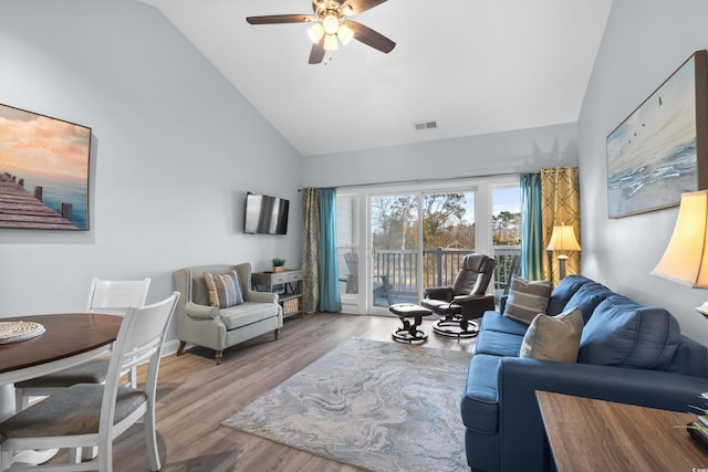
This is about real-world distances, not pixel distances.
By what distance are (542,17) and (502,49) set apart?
425 mm

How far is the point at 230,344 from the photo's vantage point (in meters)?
3.28

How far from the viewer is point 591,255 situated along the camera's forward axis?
3.48 m

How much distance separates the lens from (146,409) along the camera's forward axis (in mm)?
1634

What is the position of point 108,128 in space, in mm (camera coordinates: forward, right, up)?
(2979, -2235, 979)

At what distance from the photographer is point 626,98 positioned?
2.43 metres

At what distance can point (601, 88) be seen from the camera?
3064 mm

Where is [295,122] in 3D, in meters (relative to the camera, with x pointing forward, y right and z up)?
(4.91, -0.87, 1.71)

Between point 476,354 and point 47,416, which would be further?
point 476,354

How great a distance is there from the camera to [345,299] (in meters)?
5.58

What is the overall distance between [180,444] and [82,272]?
1786mm

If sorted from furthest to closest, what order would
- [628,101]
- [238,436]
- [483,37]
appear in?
[483,37] > [628,101] > [238,436]

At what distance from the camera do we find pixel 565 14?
2.95m

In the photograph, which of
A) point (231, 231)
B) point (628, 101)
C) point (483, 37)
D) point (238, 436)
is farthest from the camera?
point (231, 231)

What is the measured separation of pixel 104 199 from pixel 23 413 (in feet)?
6.93

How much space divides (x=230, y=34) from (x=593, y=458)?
14.5ft

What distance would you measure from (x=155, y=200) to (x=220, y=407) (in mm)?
2178

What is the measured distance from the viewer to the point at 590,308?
2078 millimetres

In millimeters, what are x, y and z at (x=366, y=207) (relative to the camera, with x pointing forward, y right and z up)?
(5371, 209, 473)

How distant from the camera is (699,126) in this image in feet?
5.04

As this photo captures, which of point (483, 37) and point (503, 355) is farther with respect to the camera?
point (483, 37)

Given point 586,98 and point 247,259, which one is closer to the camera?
point 586,98

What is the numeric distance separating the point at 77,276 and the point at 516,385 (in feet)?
10.9
